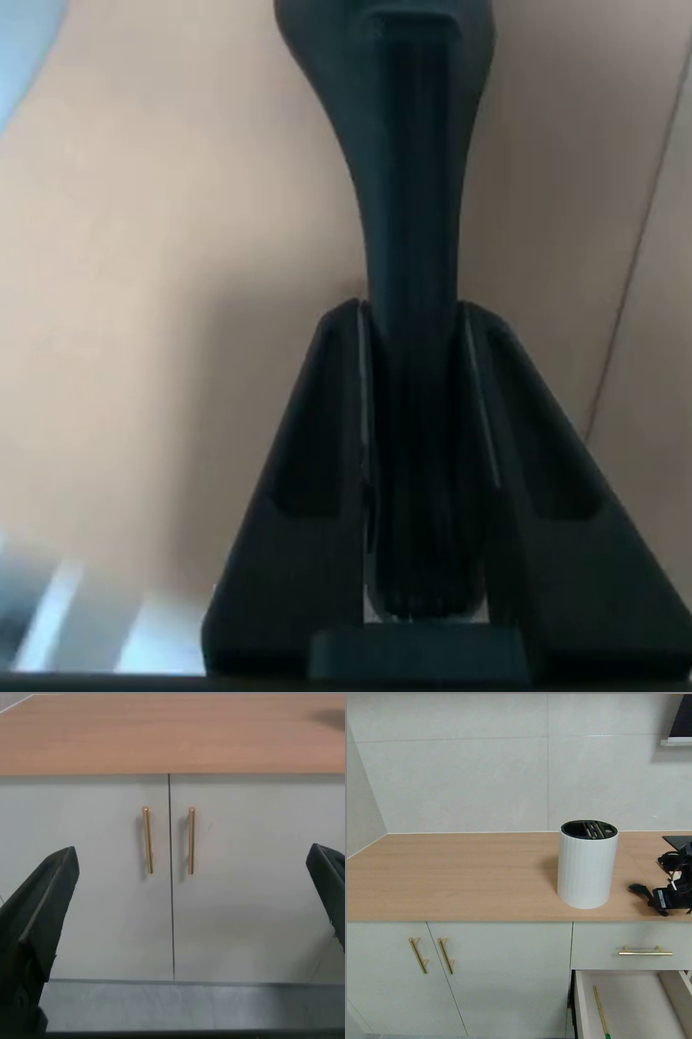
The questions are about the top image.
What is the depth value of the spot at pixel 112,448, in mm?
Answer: 155 mm
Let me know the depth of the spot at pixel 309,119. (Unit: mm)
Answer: 154 mm
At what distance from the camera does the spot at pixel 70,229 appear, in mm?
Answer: 157 mm
